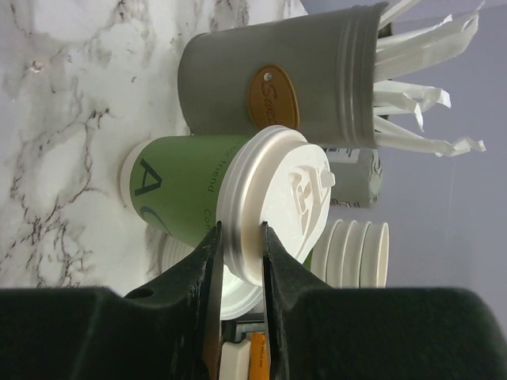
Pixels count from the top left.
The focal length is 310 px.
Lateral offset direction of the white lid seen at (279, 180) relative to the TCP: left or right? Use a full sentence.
Compared with the jaws, the white lid seen at (279, 180) is off to the right.
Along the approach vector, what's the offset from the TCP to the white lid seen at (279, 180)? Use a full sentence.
In the pointing direction, the distance still to close between the jaws and the white lid seen at (279, 180) is 0.020 m.
